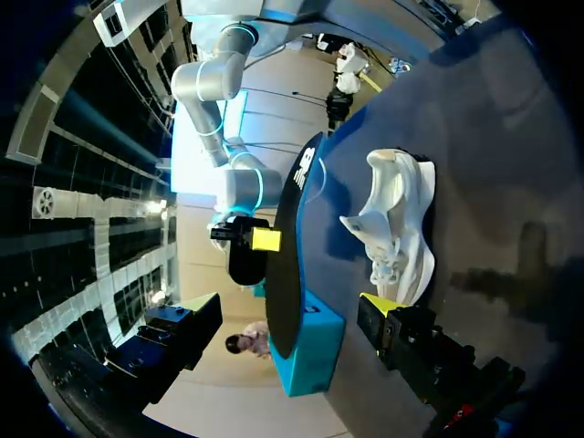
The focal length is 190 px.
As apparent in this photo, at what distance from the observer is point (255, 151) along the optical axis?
2202mm

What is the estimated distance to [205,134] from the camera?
56.4 cm

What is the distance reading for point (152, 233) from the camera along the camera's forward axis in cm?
512.8

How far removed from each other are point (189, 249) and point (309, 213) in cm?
201.8

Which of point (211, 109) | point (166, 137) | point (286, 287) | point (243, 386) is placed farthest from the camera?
point (166, 137)

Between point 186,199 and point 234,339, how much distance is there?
170.1 centimetres

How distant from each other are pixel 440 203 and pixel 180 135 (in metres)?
1.91

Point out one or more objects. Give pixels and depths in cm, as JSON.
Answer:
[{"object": "insole", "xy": [290, 265], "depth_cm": 18.0}, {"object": "shoe", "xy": [397, 228], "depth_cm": 24.4}]

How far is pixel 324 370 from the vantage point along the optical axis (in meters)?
0.46

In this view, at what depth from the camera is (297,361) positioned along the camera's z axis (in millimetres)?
438

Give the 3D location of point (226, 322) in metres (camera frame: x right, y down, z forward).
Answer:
(-0.957, 1.486, 2.517)

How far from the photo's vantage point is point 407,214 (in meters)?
0.24

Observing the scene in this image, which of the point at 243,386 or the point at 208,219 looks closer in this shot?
the point at 243,386

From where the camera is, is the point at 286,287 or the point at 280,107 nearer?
the point at 286,287

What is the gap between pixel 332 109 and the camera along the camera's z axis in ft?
6.91

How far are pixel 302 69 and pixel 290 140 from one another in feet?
3.81

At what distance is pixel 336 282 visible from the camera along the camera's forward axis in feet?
1.88

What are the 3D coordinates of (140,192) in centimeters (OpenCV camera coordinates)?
(-435.7, -91.3, 429.2)
